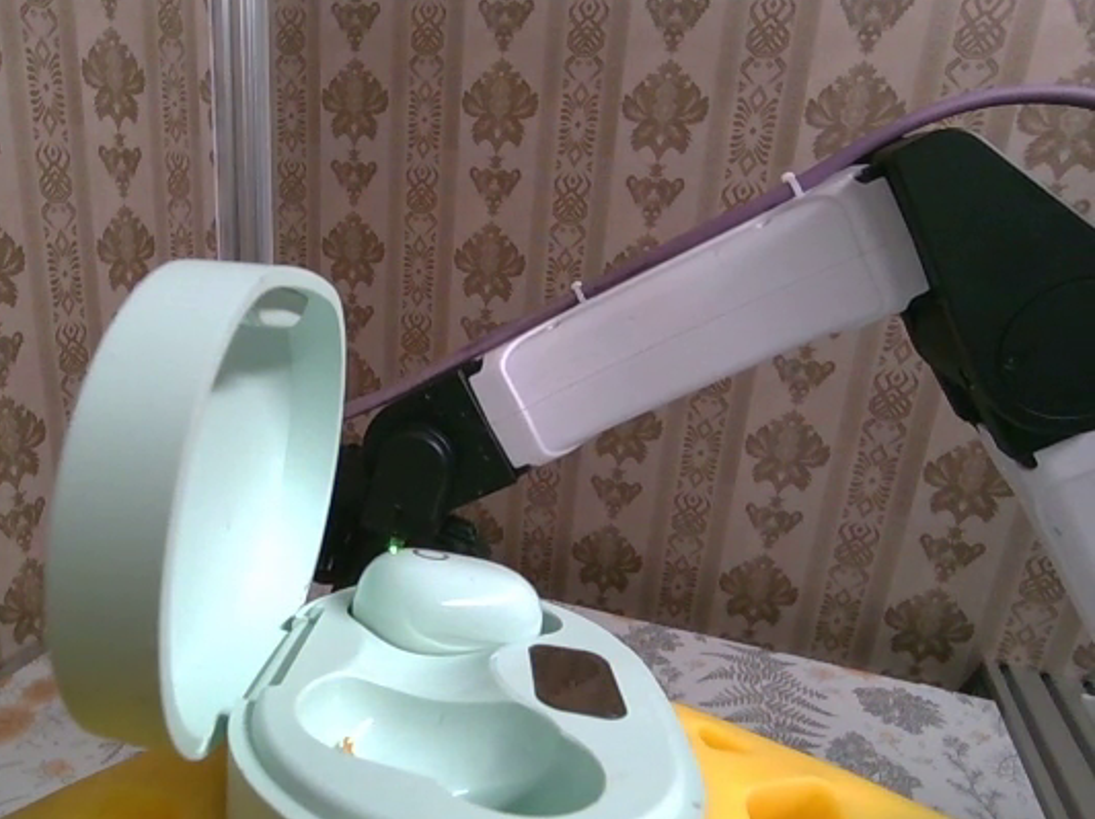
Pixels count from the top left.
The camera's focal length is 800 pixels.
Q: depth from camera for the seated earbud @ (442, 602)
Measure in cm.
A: Seen from the camera, the seated earbud @ (442, 602) lies at a depth of 8.2 cm.
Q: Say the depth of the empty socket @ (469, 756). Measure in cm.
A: The estimated depth of the empty socket @ (469, 756) from the camera is 6.9 cm.
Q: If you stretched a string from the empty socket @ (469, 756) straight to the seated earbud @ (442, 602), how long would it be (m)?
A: The distance from the empty socket @ (469, 756) to the seated earbud @ (442, 602) is 0.017 m.
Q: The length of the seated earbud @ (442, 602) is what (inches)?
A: The span of the seated earbud @ (442, 602) along its longest direction is 0.8 in.
